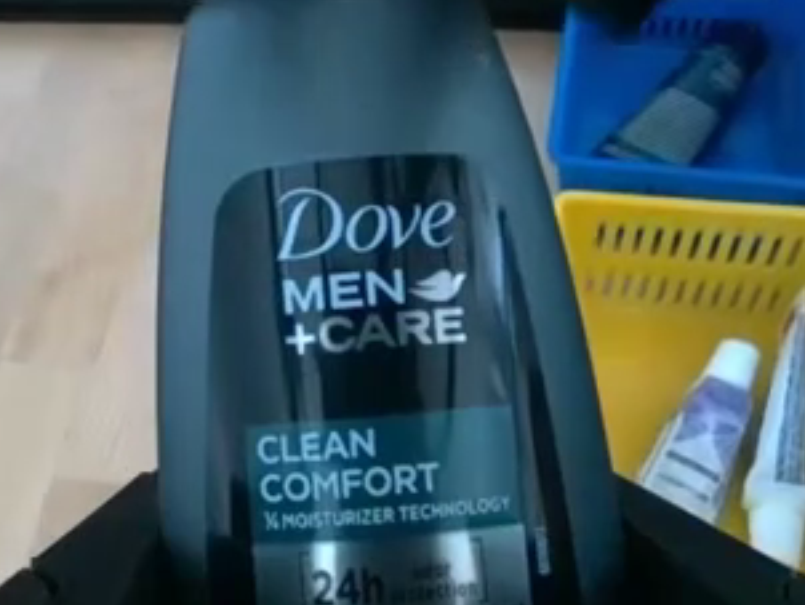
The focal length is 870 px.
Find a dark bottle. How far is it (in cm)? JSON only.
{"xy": [390, 510], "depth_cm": 7.2}
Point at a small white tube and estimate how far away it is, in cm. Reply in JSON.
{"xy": [774, 491], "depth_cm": 29.1}
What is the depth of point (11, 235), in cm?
43.2
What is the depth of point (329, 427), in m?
0.073
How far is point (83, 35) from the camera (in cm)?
51.2
